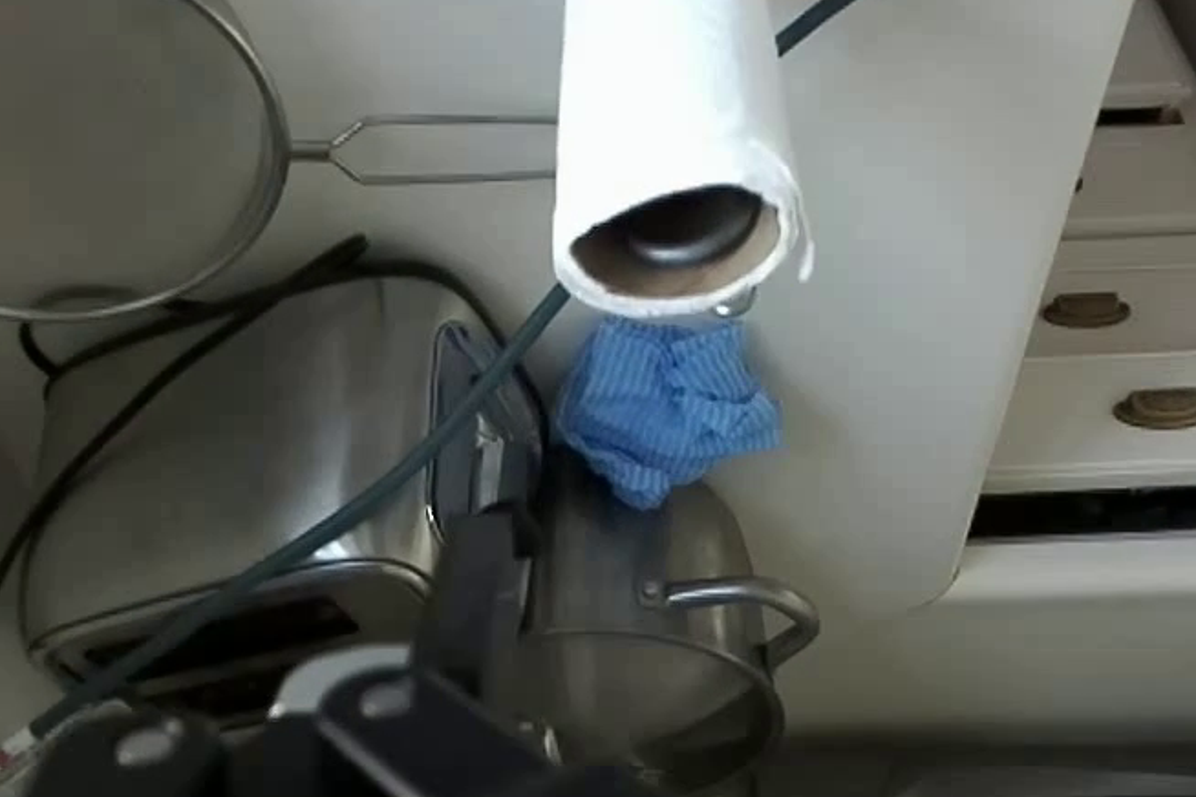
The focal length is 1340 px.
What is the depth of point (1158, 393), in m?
1.060
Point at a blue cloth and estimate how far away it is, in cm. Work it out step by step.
Location: (666, 406)
Endpoints: (568, 444), (742, 356)
Apparent size = sqrt((742 - 568)^2 + (444 - 356)^2) = 195 px
True size ≈ 10.8 cm
Distance = focal length * true size / apparent size = 1340 * 10.8 / 195 = 74.2 cm
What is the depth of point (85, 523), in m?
0.637
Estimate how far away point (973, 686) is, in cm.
104.8
